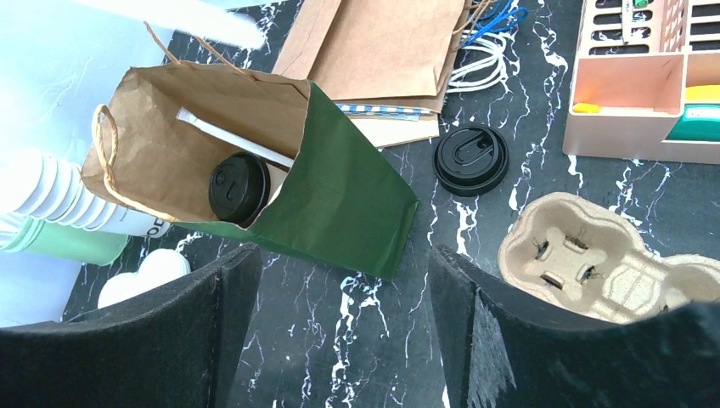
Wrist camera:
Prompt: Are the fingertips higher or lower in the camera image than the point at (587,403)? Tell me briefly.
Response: The fingertips are higher in the camera image.

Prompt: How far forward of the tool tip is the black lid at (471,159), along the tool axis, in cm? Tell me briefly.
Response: About 23.4 centimeters.

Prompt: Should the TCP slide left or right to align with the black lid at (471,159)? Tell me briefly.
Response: right

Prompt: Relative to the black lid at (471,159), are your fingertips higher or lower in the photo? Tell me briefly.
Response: The fingertips are lower in the photo.

